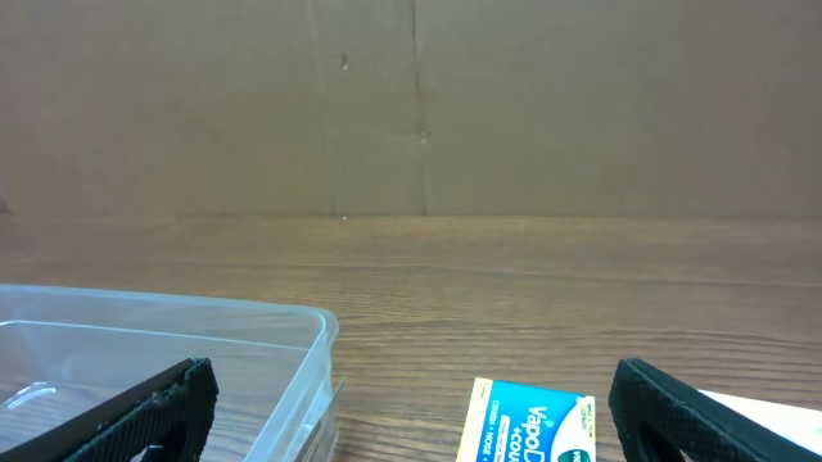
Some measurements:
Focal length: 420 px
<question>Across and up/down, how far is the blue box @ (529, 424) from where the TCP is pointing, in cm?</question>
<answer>Right by 7.7 cm, down by 15.2 cm.</answer>
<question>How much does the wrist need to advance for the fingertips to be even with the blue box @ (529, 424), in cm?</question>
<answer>11.8 cm.</answer>
